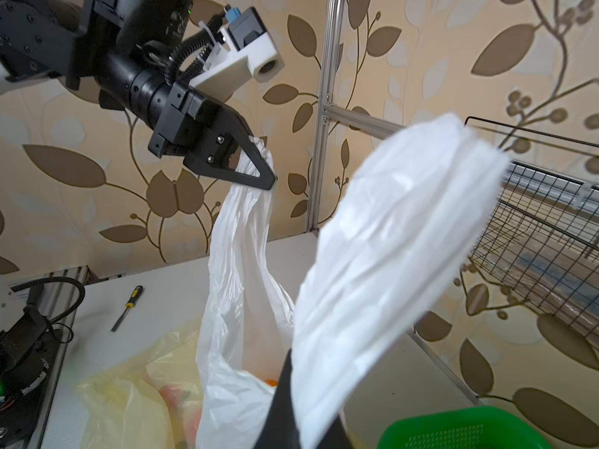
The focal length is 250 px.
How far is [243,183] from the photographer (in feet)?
0.858

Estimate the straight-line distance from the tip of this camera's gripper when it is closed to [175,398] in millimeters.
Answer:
496

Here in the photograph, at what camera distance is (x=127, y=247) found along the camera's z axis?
754mm

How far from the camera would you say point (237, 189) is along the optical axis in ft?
0.874

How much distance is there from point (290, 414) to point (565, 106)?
50.5 centimetres

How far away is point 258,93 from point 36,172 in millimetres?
577

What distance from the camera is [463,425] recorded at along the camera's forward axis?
39.3cm

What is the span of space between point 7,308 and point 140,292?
274 millimetres

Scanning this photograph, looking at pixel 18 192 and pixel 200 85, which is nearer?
pixel 200 85

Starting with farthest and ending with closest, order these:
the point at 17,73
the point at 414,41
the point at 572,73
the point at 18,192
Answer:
the point at 18,192
the point at 414,41
the point at 572,73
the point at 17,73

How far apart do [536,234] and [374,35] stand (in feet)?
1.737

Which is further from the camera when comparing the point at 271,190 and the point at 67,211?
the point at 67,211

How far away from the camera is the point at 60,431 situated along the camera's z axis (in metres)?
0.424

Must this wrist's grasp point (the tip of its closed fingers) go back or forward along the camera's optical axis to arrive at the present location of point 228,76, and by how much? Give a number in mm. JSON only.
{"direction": "forward", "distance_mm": 151}

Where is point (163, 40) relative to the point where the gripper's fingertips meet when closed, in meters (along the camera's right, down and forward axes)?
(-0.141, -0.226, 0.160)

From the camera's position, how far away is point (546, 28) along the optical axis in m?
0.350

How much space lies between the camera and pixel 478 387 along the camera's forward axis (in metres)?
0.523

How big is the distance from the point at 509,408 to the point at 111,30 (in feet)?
2.632

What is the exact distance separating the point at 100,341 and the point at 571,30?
965 mm

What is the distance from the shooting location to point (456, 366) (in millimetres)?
558

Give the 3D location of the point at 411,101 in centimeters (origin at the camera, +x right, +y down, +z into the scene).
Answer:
(24.6, -25.2, 55.0)

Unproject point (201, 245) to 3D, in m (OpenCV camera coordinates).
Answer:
(-0.329, 0.064, 0.851)

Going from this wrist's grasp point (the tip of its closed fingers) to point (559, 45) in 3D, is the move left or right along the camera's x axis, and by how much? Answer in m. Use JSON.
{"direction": "right", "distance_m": 0.357}

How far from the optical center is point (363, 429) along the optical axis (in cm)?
45.4

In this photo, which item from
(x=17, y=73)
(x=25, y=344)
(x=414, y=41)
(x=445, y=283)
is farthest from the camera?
(x=414, y=41)

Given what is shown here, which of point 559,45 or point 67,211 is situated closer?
point 559,45

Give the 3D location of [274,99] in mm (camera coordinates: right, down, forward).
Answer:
(-75, -351, 749)
